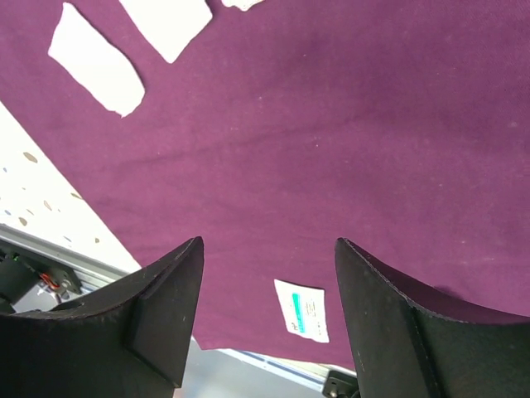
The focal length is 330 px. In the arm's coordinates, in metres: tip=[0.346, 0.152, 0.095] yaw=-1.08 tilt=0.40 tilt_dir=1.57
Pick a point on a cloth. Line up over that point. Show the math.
Cloth: at (310, 123)
Spot straight below the gripper: (314, 155)
Gap right in the picture ≈ -0.004 m
Gap up in the picture ≈ 0.022 m
Picture right, in the arm's axes = (cos(yaw), sin(yaw)) = (cos(-1.08), sin(-1.08)) = (0.471, -0.882)
Picture up, in the arm's axes = (-sin(yaw), cos(yaw)) = (0.882, 0.471)
Move = gap right * picture right + gap up * picture up = -0.004 * (0.471, -0.882) + 0.022 * (0.882, 0.471) = (0.018, 0.014) m
Goal = tip + move = (0.346, 0.152) + (0.018, 0.014) = (0.364, 0.166) m
Length of the move = sqrt(0.018^2 + 0.014^2) = 0.023 m
Already lined up (within 0.02 m)? 0.023 >= 0.02, so no
